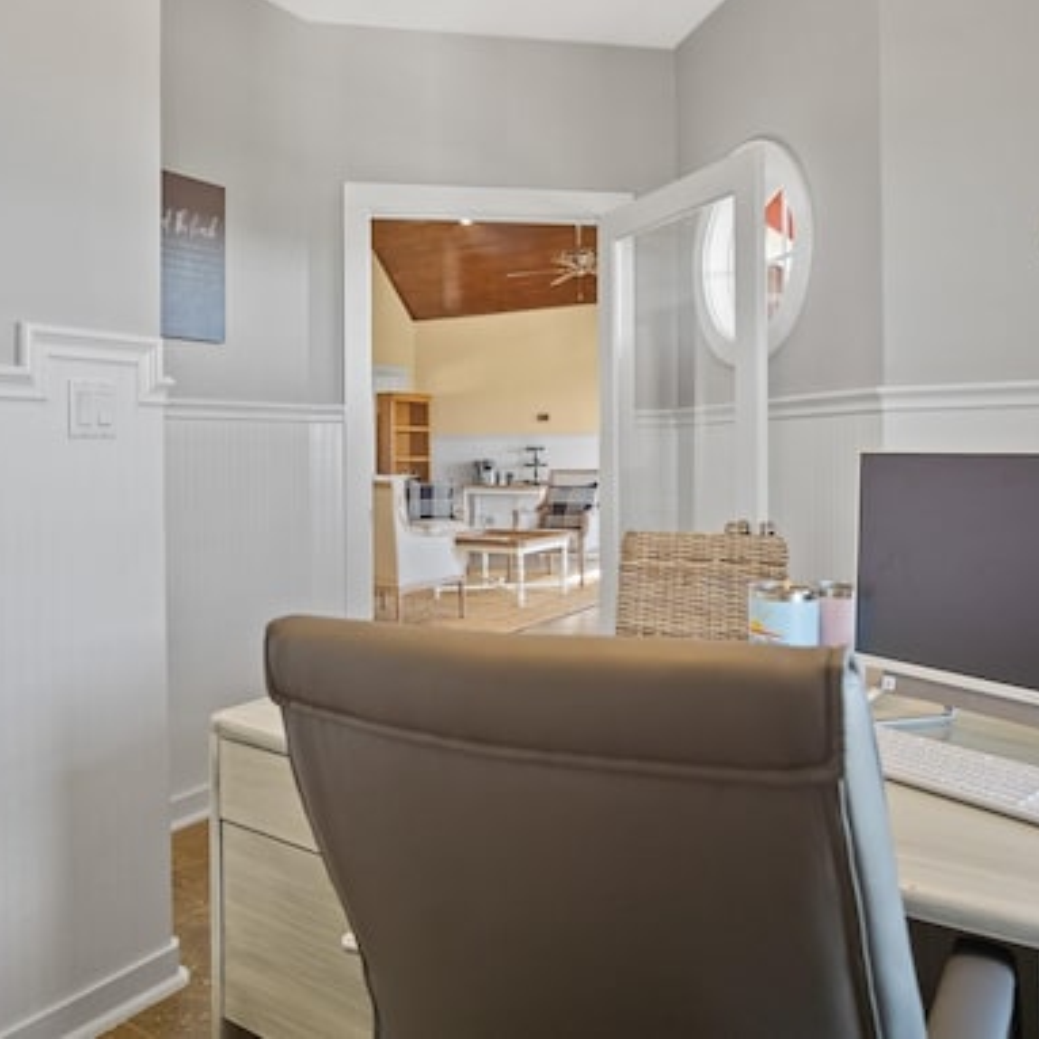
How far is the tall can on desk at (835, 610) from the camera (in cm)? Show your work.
Edges: (837, 581), (837, 648)
Physical span ≈ 10.8 cm
Apparent span = 648 - 581 = 67 px
Focal length ≈ 880 px
Distance = focal length * physical span / apparent span = 880 * 10.8 / 67 = 141.9 cm
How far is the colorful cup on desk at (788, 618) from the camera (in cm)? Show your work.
Edges: (747, 614), (820, 614)
Physical span ≈ 11.2 cm
Apparent span = 820 - 747 = 73 px
Distance = focal length * physical span / apparent span = 880 * 11.2 / 73 = 135.0 cm
